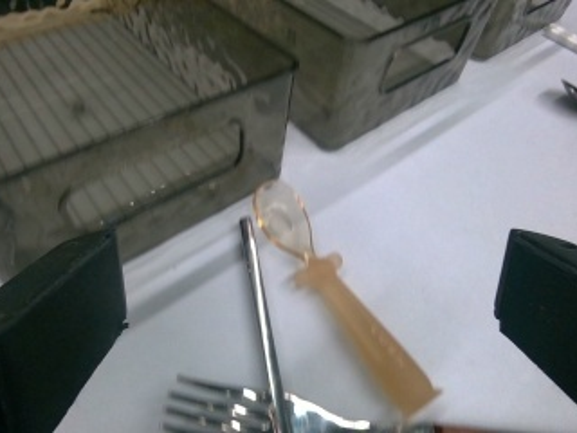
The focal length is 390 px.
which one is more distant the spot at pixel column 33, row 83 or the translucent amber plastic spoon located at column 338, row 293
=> spot at pixel column 33, row 83
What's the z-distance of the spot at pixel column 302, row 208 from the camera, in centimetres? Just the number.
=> 22.6
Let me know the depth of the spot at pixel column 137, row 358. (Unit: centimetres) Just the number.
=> 16.9
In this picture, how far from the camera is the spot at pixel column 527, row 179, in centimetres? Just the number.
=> 25.9
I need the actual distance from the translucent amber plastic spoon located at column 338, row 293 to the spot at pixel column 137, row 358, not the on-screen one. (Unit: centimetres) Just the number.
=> 9.4
